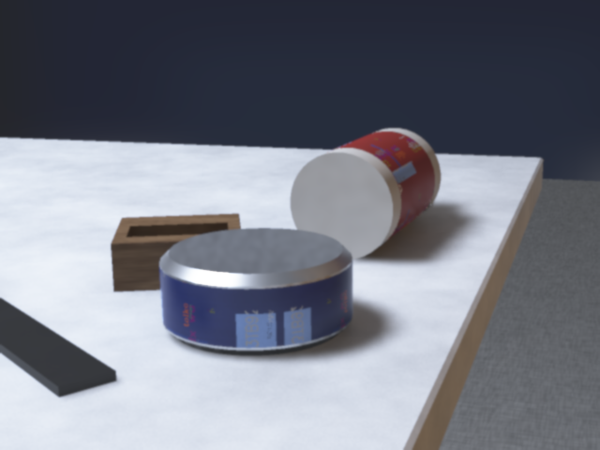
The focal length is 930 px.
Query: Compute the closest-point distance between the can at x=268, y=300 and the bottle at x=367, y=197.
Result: approximately 2.7 in
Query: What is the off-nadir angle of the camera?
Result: approximately 76°
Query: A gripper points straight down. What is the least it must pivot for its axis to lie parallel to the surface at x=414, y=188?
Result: approximately 7°
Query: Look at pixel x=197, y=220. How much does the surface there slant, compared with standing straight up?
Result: approximately 88°
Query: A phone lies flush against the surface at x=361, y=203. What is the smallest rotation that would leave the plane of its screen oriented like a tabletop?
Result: approximately 90°
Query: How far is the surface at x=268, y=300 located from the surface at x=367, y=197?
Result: approximately 5.8 in
